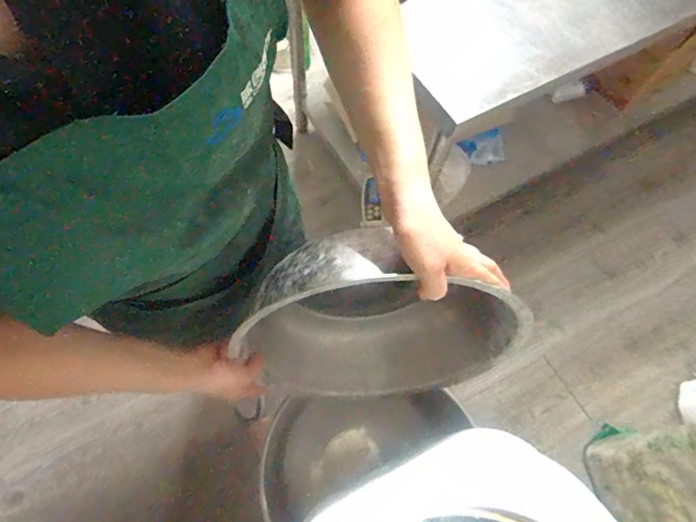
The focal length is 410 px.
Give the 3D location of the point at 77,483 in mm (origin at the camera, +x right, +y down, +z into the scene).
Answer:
(-666, 547, 952)

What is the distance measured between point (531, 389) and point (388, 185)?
0.978 meters

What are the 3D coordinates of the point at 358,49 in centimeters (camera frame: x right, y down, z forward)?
(0.6, -16.6, 32.6)

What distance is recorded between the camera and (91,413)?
104.1cm

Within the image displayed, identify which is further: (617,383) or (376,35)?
(617,383)

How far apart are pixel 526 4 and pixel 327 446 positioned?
81.3 centimetres

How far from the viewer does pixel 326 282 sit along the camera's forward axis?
1.288 ft

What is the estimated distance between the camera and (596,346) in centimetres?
116.4

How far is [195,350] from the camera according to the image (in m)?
0.454

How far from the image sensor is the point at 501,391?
3.733 ft

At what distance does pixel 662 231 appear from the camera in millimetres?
1234

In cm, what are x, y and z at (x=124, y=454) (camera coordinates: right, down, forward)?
(-57.2, 49.4, 100.2)

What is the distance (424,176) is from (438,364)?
13.39 inches

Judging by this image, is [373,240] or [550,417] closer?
[373,240]

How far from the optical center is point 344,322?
2.021 feet

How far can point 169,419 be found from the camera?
1045 mm

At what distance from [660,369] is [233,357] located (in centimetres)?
114.2

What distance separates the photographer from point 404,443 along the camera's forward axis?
2.735 feet

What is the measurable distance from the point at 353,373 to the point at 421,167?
0.385 meters

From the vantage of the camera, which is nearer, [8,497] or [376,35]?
[376,35]

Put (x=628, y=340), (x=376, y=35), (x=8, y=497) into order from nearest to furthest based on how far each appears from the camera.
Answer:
(x=376, y=35)
(x=8, y=497)
(x=628, y=340)

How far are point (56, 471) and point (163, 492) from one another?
0.281 m

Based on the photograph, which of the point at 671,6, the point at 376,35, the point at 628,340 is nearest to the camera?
the point at 376,35
